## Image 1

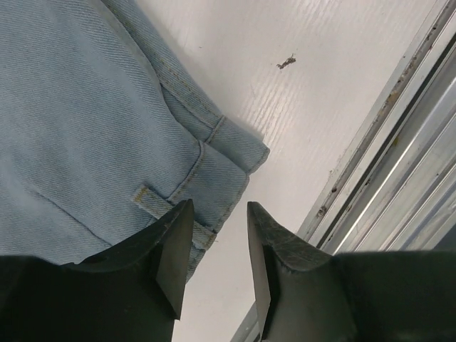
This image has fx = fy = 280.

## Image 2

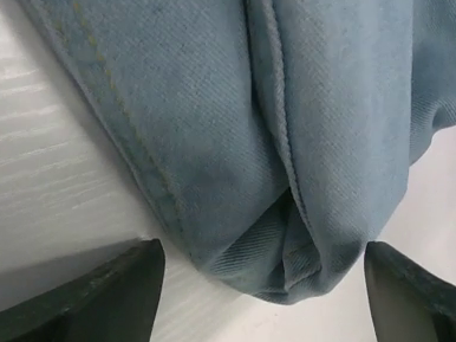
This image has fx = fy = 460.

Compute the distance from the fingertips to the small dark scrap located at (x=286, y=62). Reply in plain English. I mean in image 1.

The small dark scrap located at (x=286, y=62) is 10.4 centimetres away.

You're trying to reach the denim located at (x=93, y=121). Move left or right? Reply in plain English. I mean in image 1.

Left, as far as I can tell.

